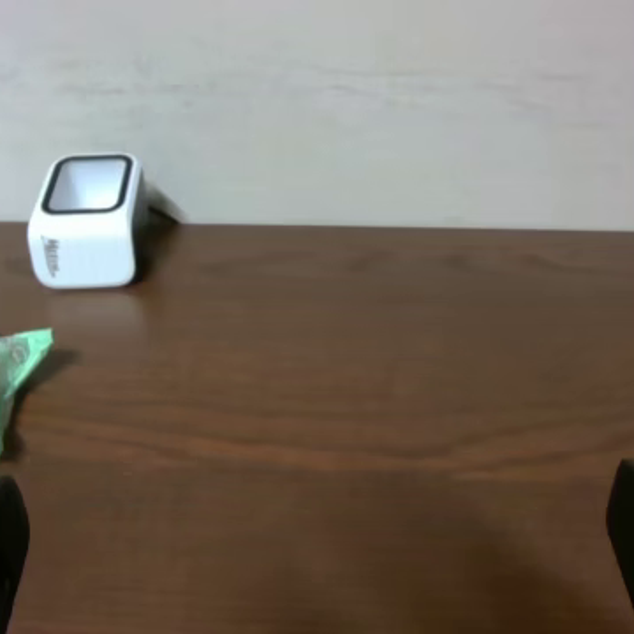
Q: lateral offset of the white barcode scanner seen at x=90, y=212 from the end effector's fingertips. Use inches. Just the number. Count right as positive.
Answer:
-7.2
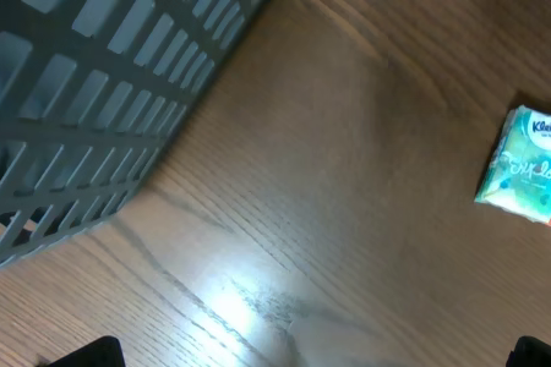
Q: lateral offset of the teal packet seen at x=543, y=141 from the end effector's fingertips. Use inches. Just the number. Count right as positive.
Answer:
6.5
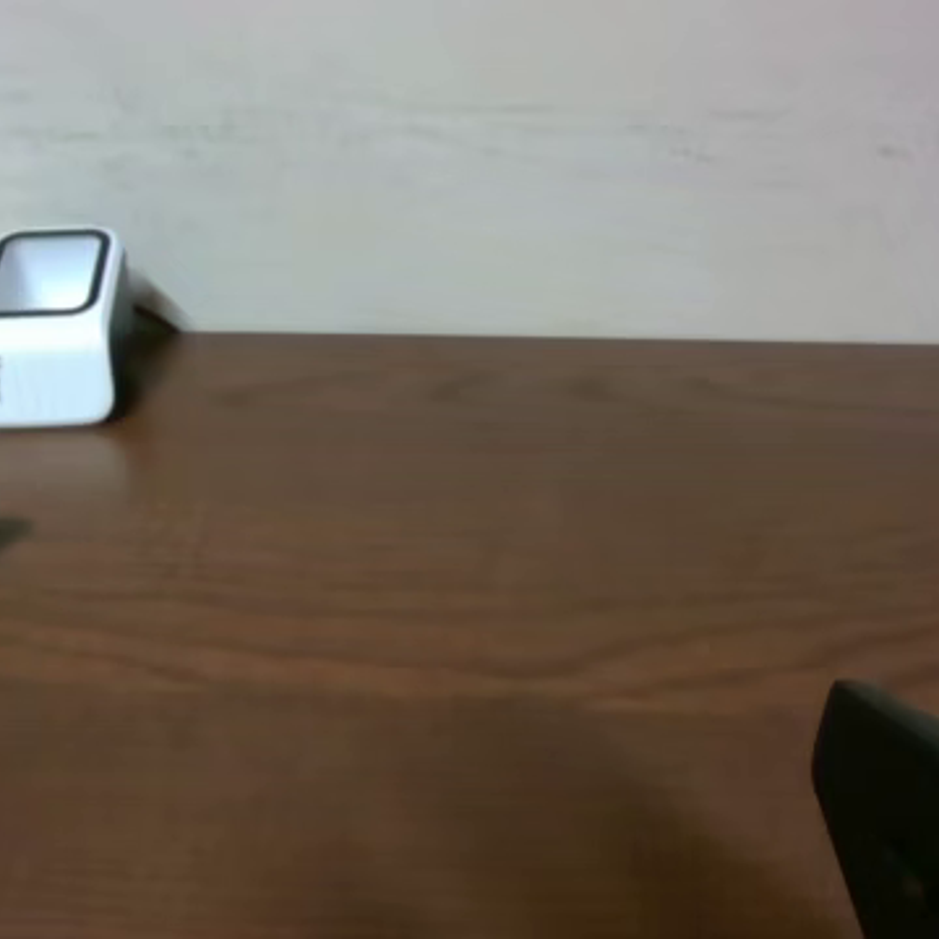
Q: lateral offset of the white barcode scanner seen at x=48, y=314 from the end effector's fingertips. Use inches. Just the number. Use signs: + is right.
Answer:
-7.3
